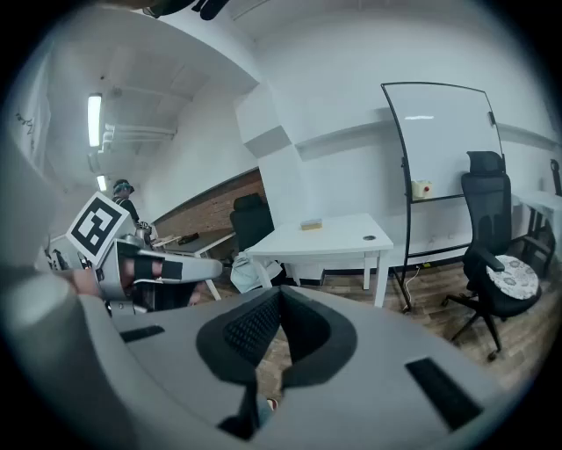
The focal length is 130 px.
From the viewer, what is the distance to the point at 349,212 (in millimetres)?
1199

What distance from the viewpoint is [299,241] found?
793 mm

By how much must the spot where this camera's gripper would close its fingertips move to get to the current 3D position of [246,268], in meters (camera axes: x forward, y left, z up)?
(1.076, 0.303, -0.375)

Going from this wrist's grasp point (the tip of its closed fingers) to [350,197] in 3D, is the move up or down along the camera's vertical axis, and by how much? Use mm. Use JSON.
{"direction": "up", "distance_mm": 293}

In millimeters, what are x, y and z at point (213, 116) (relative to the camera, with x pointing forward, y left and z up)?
(1418, 897, 1453)

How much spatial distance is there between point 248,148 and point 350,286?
1.703 metres

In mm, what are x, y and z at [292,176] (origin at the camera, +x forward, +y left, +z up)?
(1162, -121, 422)

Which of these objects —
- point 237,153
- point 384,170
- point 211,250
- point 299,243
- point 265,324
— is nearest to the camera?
point 265,324

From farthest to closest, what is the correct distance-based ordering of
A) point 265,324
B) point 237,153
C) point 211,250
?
point 211,250
point 237,153
point 265,324

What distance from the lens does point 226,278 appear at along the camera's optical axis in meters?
1.899

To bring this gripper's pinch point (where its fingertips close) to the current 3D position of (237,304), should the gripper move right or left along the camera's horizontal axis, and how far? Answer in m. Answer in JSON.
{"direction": "left", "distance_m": 0.019}

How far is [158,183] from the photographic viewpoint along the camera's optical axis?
2566 mm

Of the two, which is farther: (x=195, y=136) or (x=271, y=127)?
(x=195, y=136)

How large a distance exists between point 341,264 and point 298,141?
4.421 ft

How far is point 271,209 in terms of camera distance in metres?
1.357

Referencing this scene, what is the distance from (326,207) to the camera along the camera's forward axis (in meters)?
1.290

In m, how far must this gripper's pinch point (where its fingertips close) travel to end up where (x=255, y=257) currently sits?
0.765

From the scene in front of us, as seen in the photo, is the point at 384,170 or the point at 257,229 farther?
the point at 257,229

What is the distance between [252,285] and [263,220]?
71.8 centimetres

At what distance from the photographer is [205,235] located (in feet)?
6.516

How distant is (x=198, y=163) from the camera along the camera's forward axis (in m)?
1.746

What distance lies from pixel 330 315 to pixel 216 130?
6.822 ft

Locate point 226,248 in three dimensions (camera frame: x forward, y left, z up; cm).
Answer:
(220.5, 93.3, -44.8)

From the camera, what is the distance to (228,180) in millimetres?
1647

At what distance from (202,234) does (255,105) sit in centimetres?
202.7

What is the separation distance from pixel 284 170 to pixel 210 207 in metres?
1.538

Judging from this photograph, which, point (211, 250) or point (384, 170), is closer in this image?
point (384, 170)
